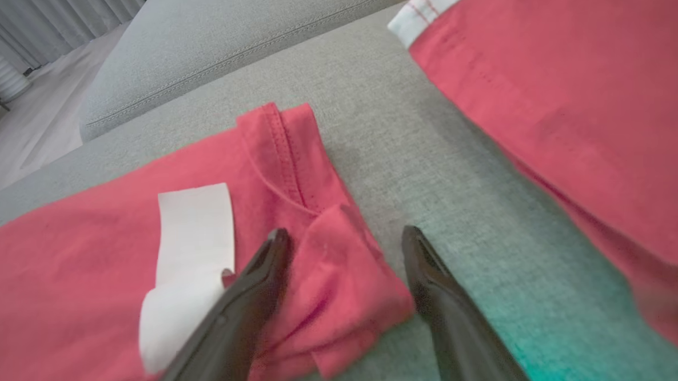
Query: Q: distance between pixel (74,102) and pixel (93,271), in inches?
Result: ~85.5 in
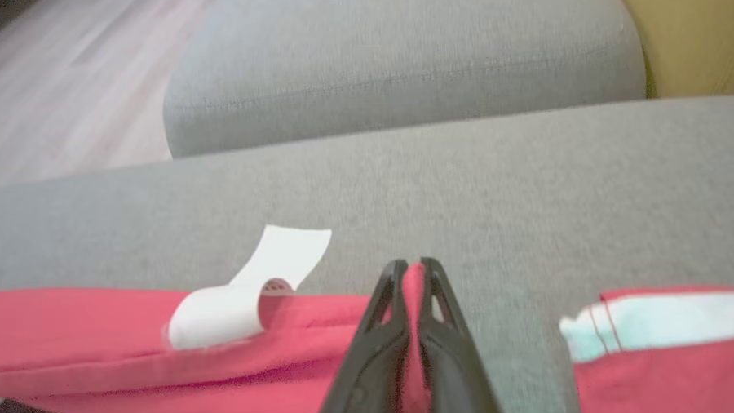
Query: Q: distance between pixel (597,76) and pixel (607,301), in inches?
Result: ~13.3 in
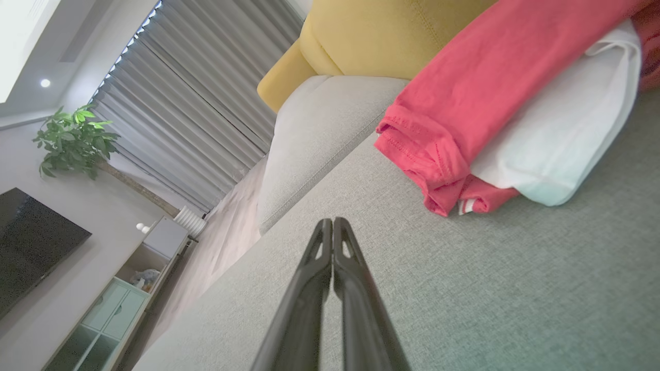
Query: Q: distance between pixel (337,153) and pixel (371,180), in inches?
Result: ~12.4 in
